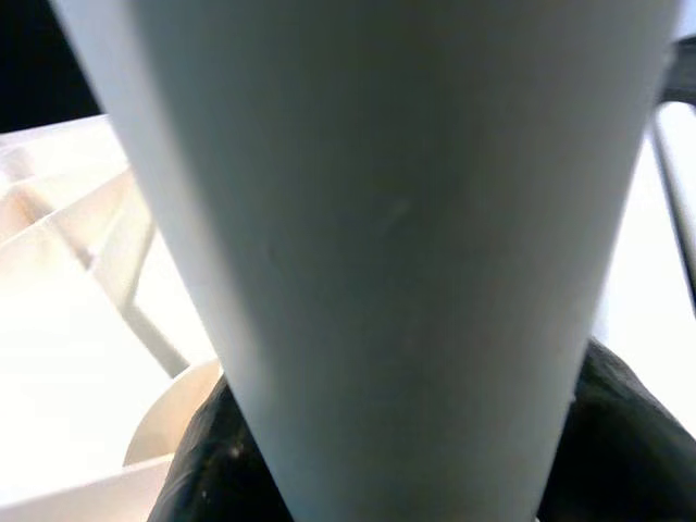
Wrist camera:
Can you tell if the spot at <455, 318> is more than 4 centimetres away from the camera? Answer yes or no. yes
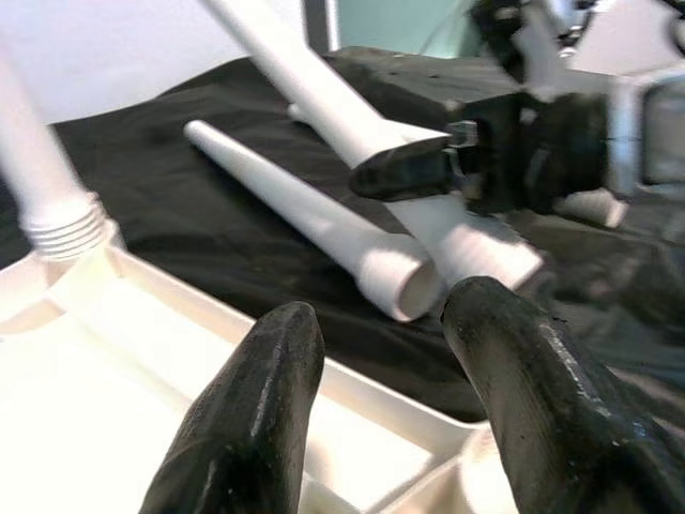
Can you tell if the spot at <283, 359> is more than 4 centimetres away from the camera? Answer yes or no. yes
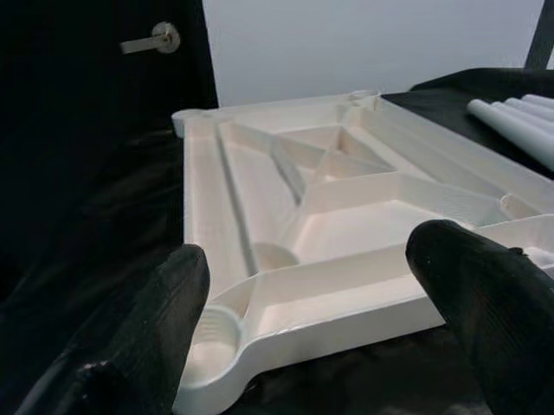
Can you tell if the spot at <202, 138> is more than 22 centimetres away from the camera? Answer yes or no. yes
